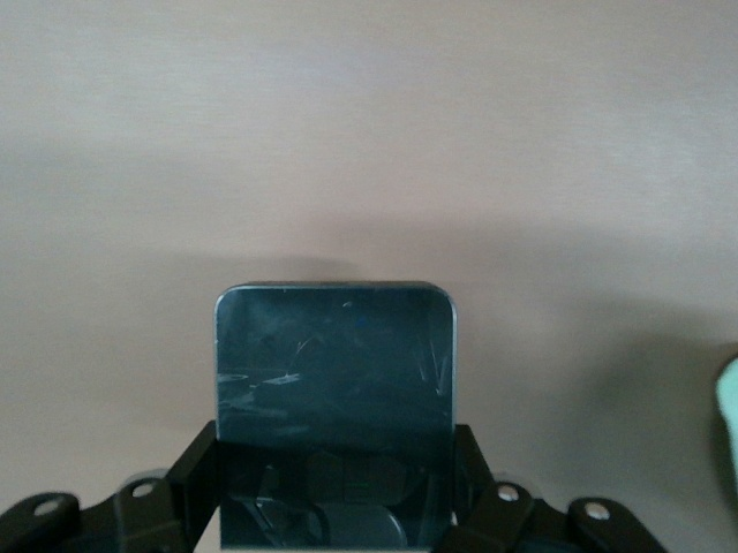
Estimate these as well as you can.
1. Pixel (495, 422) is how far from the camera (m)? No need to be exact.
Roughly 0.21m.
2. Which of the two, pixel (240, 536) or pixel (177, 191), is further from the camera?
That's pixel (177, 191).
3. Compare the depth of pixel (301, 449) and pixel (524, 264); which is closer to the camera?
Pixel (301, 449), it seems.
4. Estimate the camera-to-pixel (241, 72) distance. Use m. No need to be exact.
I'd say 0.18m.
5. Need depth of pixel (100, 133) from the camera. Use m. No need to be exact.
0.18m.
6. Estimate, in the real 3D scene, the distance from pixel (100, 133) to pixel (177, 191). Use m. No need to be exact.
It's about 0.04m.
